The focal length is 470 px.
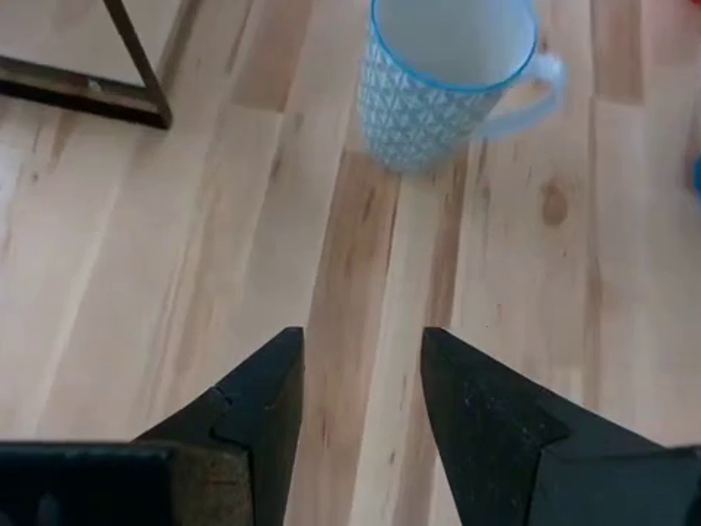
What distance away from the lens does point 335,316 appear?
290 mm

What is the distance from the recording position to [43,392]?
25.3 cm

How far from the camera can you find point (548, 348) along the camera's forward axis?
30.4cm

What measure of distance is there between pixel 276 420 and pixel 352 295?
8.93 inches

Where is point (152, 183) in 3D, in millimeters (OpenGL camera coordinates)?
(-128, 51, -299)

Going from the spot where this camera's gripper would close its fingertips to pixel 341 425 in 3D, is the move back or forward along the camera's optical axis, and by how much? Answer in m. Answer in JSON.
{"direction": "forward", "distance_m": 0.162}

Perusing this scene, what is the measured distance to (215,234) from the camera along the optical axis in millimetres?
294

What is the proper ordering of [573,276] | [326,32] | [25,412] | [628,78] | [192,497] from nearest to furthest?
[192,497], [25,412], [573,276], [326,32], [628,78]

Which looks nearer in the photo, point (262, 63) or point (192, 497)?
point (192, 497)

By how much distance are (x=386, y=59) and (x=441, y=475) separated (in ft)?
0.74

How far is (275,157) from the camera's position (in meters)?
0.32

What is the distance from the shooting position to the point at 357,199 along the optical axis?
316 millimetres

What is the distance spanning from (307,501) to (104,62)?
276mm

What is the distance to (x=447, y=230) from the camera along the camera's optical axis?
318 mm

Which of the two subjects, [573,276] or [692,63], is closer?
[573,276]

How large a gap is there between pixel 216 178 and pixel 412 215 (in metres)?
0.13

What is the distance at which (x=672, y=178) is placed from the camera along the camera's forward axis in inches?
14.02

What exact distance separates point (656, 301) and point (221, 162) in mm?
305

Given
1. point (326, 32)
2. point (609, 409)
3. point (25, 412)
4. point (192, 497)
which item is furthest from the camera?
point (326, 32)

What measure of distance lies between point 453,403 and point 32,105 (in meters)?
0.34

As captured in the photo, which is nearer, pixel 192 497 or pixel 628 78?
pixel 192 497

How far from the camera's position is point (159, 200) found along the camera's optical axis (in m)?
0.30

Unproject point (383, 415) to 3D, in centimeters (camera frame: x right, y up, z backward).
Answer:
(1.9, -8.9, -27.7)

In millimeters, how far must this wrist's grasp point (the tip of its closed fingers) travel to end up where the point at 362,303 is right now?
186

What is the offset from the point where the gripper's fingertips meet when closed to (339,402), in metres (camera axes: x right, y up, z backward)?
(-0.011, -0.062, -0.166)

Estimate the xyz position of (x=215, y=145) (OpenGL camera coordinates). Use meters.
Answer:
(-0.091, 0.079, -0.312)

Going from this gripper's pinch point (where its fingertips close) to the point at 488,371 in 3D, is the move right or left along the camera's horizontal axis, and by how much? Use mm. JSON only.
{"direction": "right", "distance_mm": 20}
